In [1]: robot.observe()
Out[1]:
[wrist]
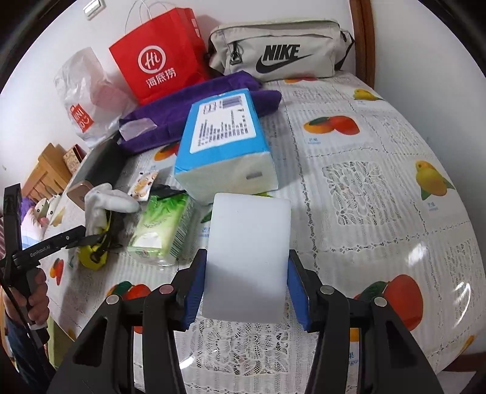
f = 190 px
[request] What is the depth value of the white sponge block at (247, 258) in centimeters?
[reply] around 10.0 cm
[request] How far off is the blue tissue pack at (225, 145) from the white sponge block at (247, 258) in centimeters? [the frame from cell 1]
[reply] around 10.2 cm
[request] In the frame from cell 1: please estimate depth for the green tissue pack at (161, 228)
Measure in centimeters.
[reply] around 16.0 cm
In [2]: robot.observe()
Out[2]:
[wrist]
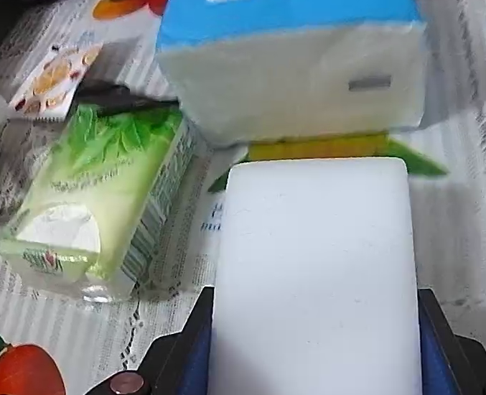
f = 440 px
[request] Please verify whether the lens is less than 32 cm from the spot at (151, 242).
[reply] yes
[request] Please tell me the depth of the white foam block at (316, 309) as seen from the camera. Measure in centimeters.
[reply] around 9.9 cm
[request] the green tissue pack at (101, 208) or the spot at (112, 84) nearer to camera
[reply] the green tissue pack at (101, 208)
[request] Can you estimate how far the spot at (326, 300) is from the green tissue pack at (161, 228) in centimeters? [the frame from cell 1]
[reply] around 14.9 cm
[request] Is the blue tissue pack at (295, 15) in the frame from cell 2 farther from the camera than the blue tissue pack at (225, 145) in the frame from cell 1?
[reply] no
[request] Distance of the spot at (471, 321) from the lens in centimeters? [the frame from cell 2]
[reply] around 11.8 cm
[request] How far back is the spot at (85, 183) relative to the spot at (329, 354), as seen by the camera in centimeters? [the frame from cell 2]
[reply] around 5.7 cm
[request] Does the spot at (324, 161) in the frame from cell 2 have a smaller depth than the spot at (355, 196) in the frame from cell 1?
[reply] yes
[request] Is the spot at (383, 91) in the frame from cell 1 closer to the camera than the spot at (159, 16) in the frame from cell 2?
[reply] no
